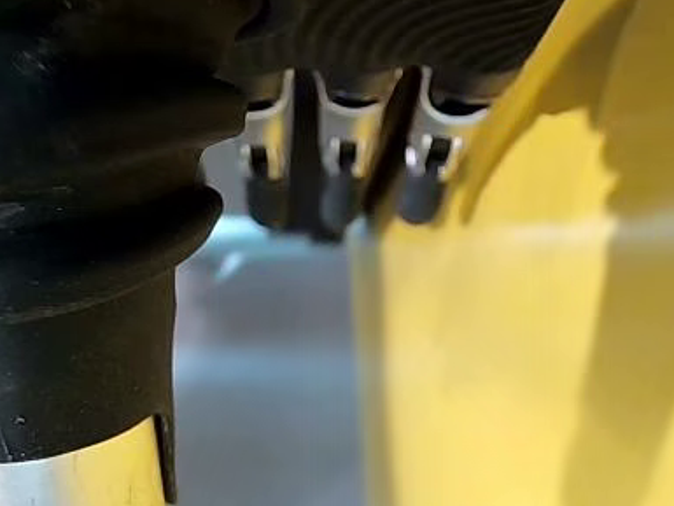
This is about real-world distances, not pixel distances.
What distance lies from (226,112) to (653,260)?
0.185 ft

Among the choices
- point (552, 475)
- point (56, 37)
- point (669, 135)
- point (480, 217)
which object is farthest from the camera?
point (480, 217)

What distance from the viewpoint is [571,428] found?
0.098 metres

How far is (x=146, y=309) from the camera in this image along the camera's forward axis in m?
0.060

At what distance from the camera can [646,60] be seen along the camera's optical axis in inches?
2.85

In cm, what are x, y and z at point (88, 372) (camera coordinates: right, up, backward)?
(-2.8, -1.3, -5.6)

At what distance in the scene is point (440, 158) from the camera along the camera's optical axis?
5.25 inches

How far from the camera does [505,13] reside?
8.2cm

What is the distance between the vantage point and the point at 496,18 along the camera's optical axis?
8.3 cm

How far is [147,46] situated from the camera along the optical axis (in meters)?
0.051

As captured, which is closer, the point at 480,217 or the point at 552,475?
the point at 552,475

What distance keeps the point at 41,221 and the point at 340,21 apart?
0.155ft

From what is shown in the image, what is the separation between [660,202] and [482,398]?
0.091 m

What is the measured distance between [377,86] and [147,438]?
0.255 ft

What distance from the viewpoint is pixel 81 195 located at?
4.9 centimetres

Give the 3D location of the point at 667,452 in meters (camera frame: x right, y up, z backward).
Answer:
(0.044, -0.027, -0.074)

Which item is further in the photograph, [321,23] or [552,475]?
[552,475]

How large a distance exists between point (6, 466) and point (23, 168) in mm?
38

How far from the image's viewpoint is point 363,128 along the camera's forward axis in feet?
0.434

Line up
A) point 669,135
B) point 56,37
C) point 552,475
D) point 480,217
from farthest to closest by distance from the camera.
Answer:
point 480,217 > point 552,475 > point 669,135 > point 56,37

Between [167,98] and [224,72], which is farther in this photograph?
[224,72]

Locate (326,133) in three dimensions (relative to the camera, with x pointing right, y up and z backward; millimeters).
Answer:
(-3, 29, -133)

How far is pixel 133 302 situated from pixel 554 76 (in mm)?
103
